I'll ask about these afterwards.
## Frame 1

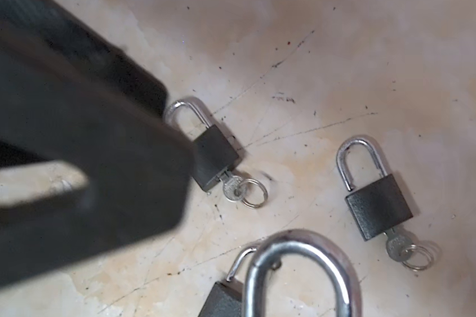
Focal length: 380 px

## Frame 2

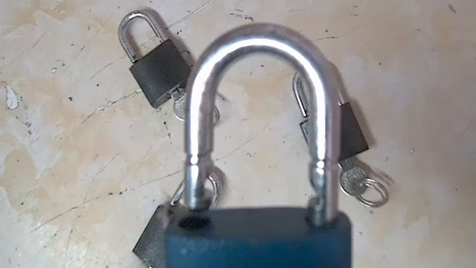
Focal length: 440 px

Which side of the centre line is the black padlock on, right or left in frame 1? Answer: right
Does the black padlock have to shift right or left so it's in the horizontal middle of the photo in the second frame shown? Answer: right
